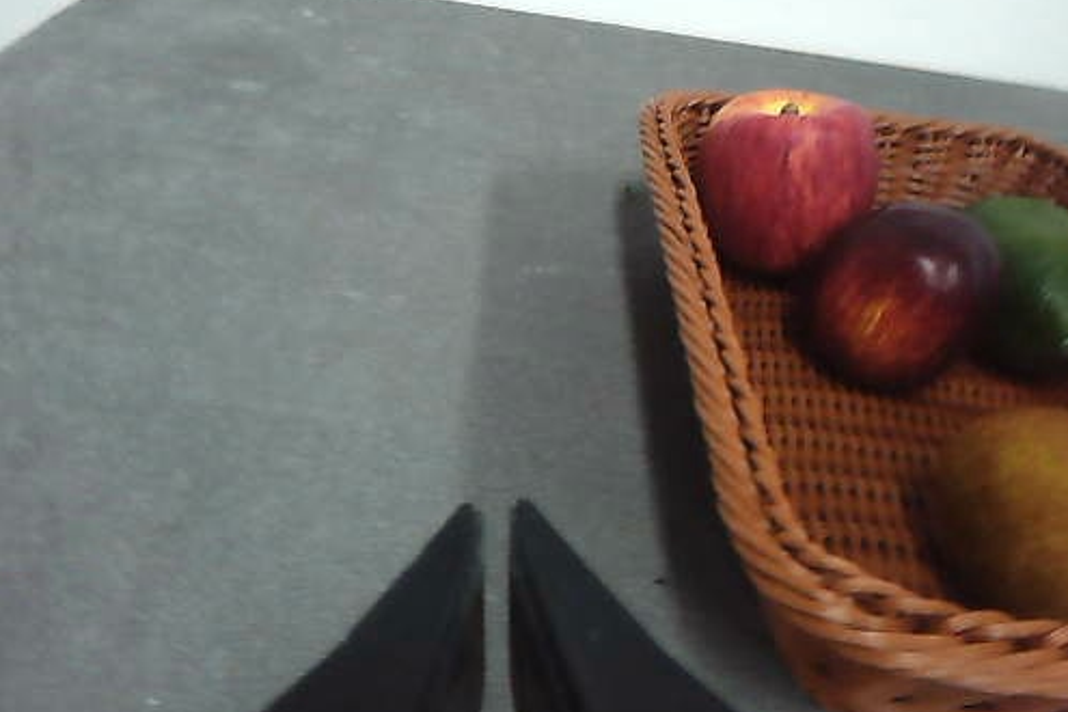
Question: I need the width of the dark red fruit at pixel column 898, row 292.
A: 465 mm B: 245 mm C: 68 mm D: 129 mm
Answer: C

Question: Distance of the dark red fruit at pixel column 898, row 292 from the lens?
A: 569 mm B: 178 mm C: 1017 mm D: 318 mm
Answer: D

